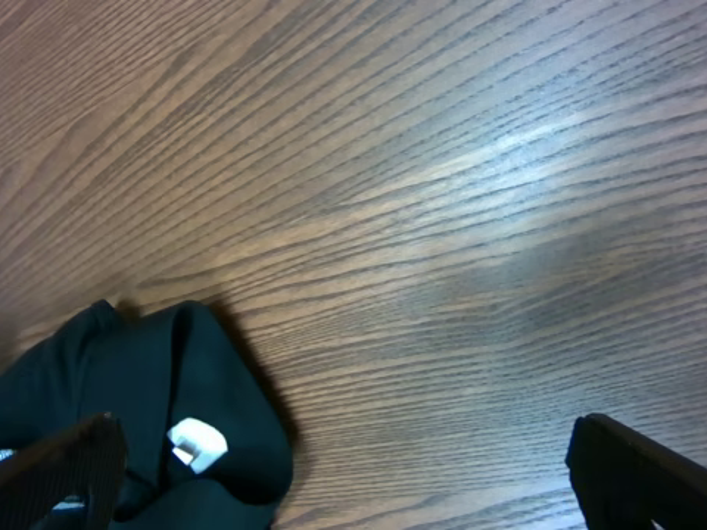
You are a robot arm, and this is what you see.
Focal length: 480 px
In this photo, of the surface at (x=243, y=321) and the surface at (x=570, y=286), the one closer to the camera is the surface at (x=570, y=286).
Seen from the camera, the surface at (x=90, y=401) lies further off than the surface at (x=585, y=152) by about 7.1cm.
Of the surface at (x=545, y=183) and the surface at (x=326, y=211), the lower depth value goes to the surface at (x=545, y=183).
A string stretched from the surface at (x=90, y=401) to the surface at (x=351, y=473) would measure 15.9cm.
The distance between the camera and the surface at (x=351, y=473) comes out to 27.2cm.
